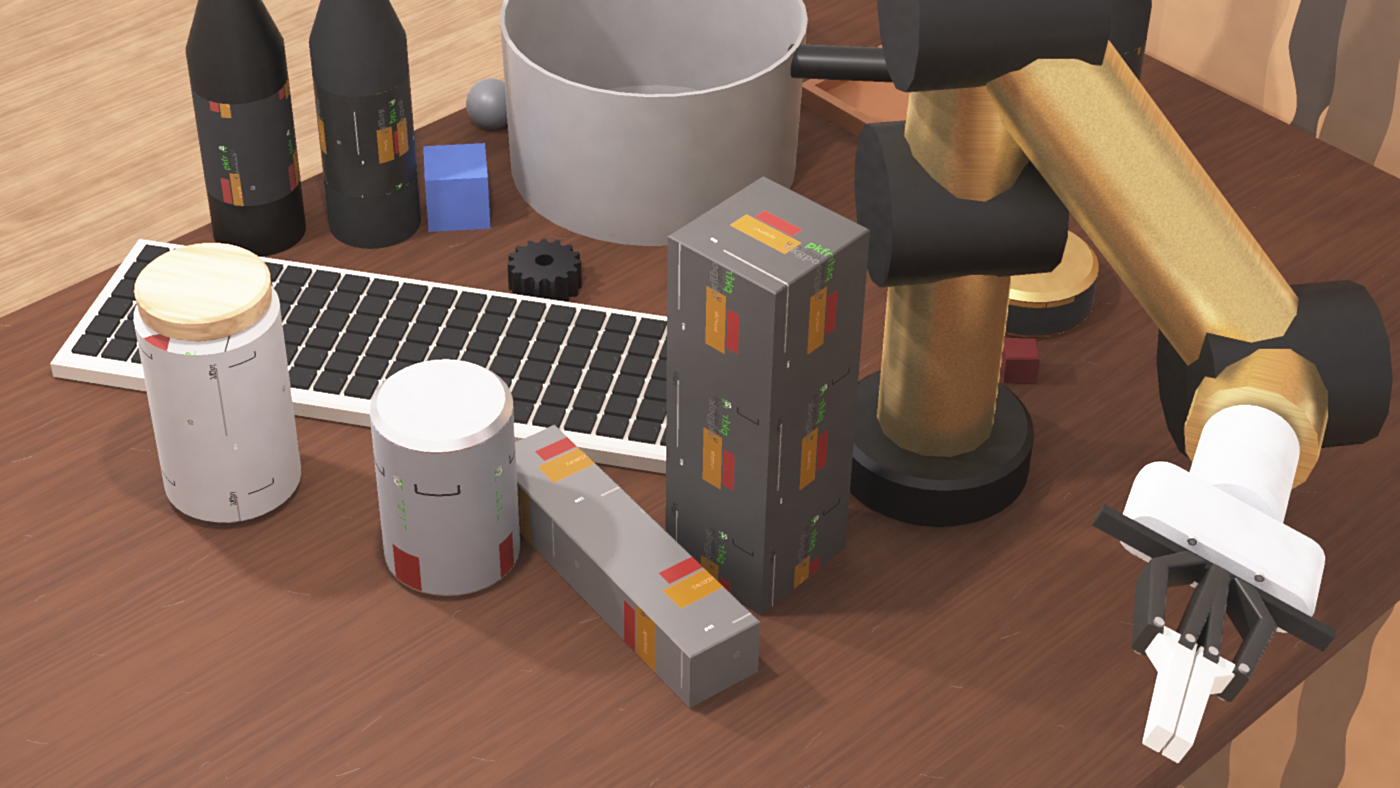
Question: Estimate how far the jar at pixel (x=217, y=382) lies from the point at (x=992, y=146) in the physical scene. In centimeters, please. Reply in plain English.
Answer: The distance from the point at (x=992, y=146) to the jar at pixel (x=217, y=382) is 42.0 cm.

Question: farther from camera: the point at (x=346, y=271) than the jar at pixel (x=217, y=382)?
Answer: Yes

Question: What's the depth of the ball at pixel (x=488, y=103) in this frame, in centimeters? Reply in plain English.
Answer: Along the camera's viewing axis, the ball at pixel (x=488, y=103) is 153.4 cm out.

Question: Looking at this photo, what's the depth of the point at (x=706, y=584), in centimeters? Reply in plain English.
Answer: The point at (x=706, y=584) lies at roughly 115.9 cm from the camera.

